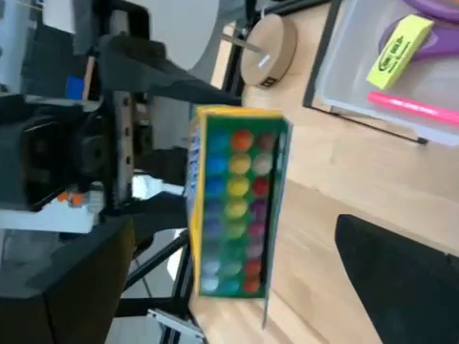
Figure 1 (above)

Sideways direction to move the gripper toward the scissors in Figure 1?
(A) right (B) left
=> (A) right
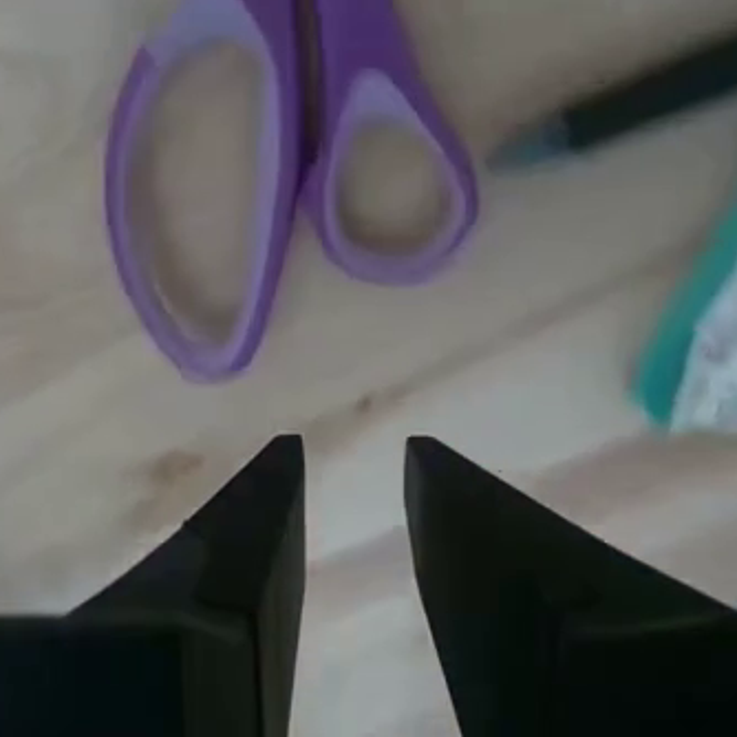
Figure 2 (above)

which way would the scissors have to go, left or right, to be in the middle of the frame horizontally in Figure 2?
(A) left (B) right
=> (B) right
